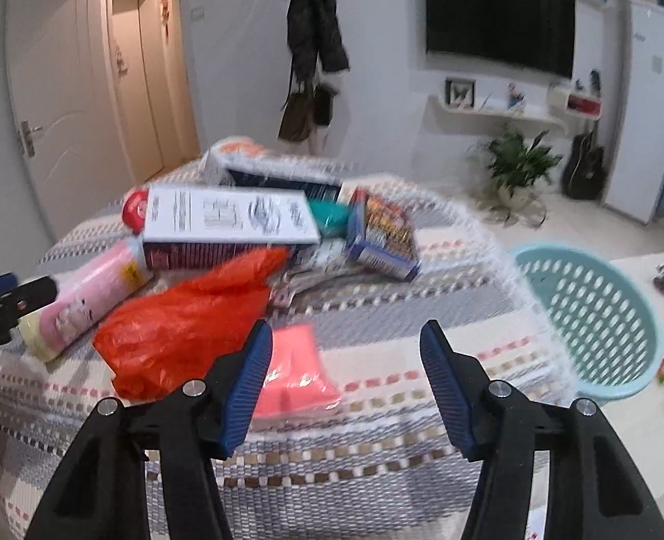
Q: Between the surface at (287,492) and the wall TV, which is further from where the shot was taken?
A: the wall TV
Q: Where in the image can you see the hanging coat?
A: (312,8)
Q: Please report the distance between the lens and the orange bag located at (182,323). Give it in centimeters. No need to be exact.
A: 15 centimetres
Q: Compute the depth of the surface at (445,217) in camera coordinates. Give it in centimeters. No need to be exact.
A: 31 centimetres
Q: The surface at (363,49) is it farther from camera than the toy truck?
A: not in view
Q: camera to the surface at (506,420) distance pls
Give it in centimeters. No need to be exact.
A: 6 centimetres
